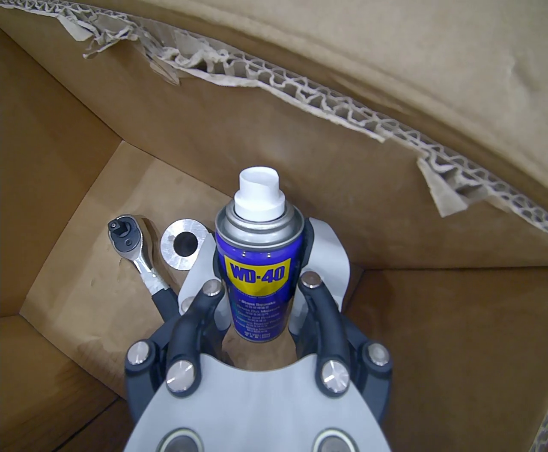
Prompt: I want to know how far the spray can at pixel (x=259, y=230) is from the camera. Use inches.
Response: Estimated at 3.3 in.

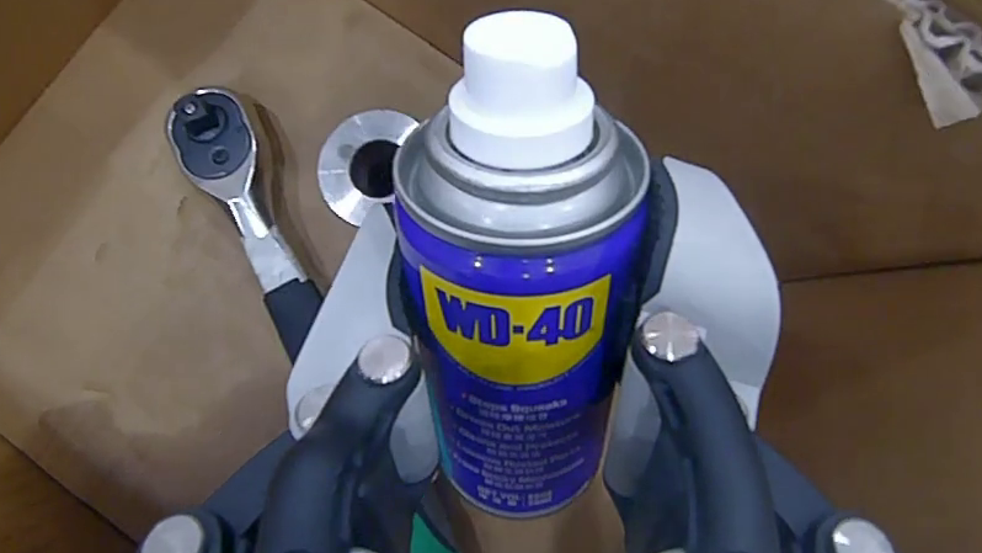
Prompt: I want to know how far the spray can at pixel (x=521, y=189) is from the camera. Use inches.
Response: Estimated at 3.2 in.

